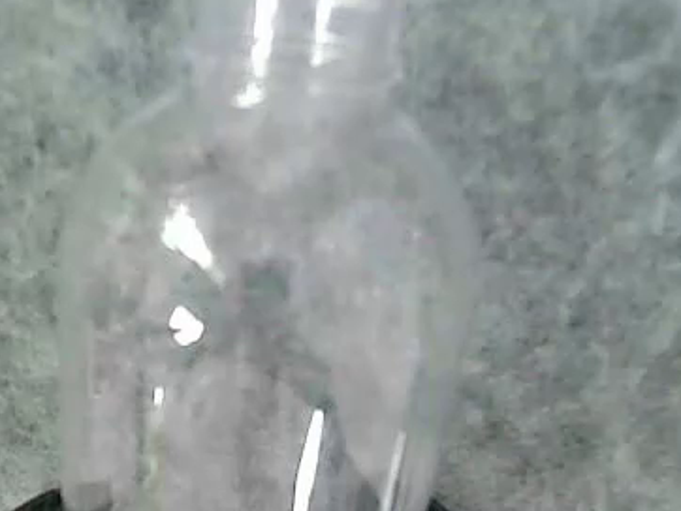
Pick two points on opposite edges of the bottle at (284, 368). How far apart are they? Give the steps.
Real size: about 5.3 cm
Endpoints: (63, 368), (456, 368)
Apparent size = 456 - 63 = 393 px
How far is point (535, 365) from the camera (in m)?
0.108
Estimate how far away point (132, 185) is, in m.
0.102
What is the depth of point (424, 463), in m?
0.112
